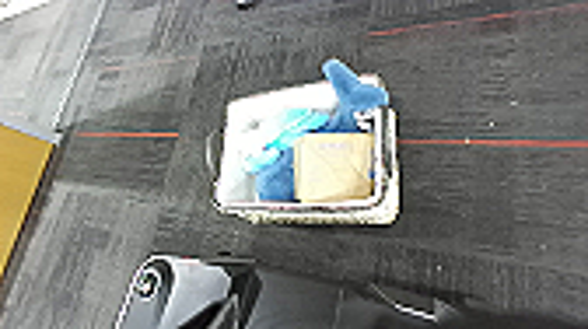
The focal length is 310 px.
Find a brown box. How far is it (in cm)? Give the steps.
Position in the image: (334, 155)
Endpoints: (334, 134), (334, 201)
Size in pixels = 201 - 134 = 67 px
True size ≈ 13.5 cm
Distance = focal length * true size / size in pixels = 310 * 13.5 / 67 = 62.5 cm
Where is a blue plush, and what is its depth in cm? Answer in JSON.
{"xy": [358, 96], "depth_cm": 61.6}
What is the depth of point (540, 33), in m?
0.68
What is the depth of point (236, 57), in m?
1.09
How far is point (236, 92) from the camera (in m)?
1.03
